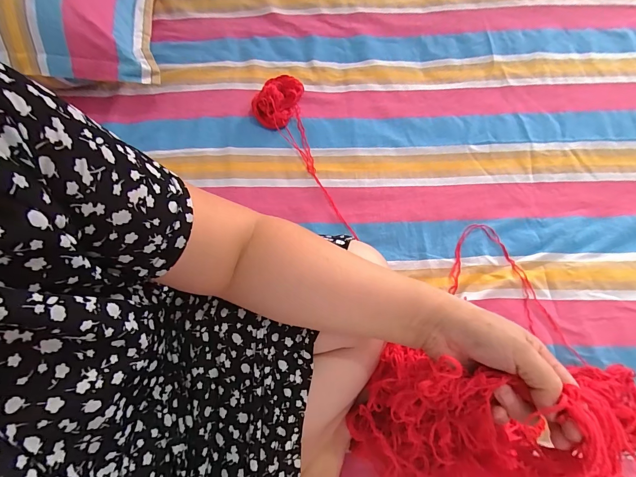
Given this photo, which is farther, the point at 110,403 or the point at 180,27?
the point at 180,27

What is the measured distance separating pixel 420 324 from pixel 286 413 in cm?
17.3

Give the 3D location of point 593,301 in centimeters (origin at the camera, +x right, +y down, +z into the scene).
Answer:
(40.6, 9.3, 48.0)

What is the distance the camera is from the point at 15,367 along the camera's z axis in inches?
7.47

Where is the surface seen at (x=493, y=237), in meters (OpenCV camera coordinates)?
(0.279, -0.002, 0.519)

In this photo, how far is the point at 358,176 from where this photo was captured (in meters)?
0.561

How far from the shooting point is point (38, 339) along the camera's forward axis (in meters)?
0.199

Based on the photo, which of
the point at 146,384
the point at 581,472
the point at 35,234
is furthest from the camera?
the point at 146,384

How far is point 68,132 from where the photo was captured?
19.6cm

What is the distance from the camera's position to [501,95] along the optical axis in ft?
1.994

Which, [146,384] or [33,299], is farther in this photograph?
[146,384]

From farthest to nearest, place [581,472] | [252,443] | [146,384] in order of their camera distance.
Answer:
1. [252,443]
2. [146,384]
3. [581,472]

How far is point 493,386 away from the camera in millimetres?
255

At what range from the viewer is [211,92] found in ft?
2.044

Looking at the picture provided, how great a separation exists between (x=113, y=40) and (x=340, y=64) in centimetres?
39.9

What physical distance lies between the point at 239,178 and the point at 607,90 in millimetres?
692

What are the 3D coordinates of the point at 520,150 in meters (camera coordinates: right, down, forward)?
(0.353, -0.153, 0.567)

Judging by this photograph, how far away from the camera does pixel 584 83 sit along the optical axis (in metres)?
0.610

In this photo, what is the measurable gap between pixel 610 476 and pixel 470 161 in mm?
464

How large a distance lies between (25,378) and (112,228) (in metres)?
0.101

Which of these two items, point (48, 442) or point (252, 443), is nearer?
point (48, 442)

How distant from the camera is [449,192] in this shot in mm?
551

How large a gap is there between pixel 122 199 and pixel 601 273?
628 mm
